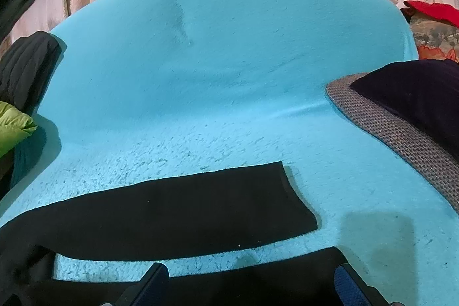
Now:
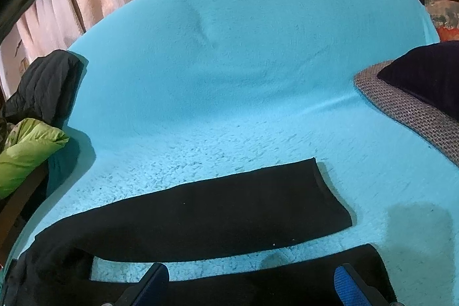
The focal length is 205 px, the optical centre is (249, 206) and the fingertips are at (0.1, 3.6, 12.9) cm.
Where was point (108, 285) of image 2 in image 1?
[74, 285]
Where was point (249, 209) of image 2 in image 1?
[214, 209]
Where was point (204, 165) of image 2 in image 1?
[169, 163]
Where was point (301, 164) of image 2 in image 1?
[268, 167]
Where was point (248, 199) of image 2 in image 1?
[214, 199]
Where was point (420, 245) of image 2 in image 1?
[385, 248]
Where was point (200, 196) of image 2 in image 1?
[165, 194]
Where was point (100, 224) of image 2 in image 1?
[65, 220]
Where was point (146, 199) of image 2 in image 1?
[112, 195]
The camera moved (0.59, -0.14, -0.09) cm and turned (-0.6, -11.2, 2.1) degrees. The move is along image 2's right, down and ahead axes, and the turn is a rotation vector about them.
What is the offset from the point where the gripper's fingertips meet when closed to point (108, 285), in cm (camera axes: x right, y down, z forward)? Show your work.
Match in image 1: (74, 285)
Lens distortion: too large to triangulate
Depth ≈ 16.4 cm
Right of the camera ≈ -14.7 cm
Down from the camera ≈ 8.2 cm
Offset = (right, down, depth) - fingertips = (-14.7, 8.2, 16.4) - (0.1, 3.6, 12.9) = (-14.8, 4.6, 3.5) cm
Between the fingers? no
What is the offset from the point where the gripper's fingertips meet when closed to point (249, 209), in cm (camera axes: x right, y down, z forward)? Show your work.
Match in image 1: (214, 209)
Lens distortion: small
With the camera's turn undone = (214, 209) rotated by (0.6, 11.2, -2.1) degrees = (254, 207)
Disparity in x = 254 - 249 = 5 px, too small to triangulate
Depth ≈ 21.8 cm
Right of the camera = (x - centre x) × depth / focal length = (249 - 249) × 21.8 / 205 = 0.0 cm
Down from the camera = (y - centre y) × depth / focal length = (209 - 206) × 21.8 / 205 = 0.3 cm
Offset = (right, down, depth) - fingertips = (0.0, 0.3, 21.8) - (0.1, 3.6, 12.9) = (-0.1, -3.3, 8.9) cm
Between the fingers? no
